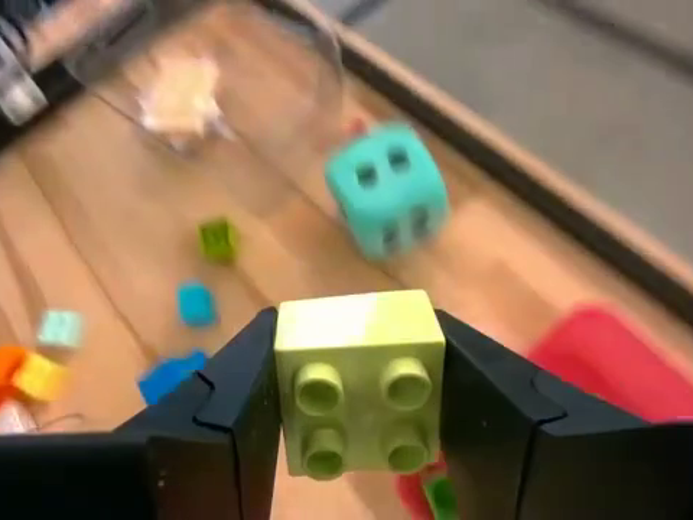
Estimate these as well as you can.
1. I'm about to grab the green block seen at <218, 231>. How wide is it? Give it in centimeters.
3.7 centimeters.
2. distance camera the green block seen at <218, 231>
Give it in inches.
17.6 inches.
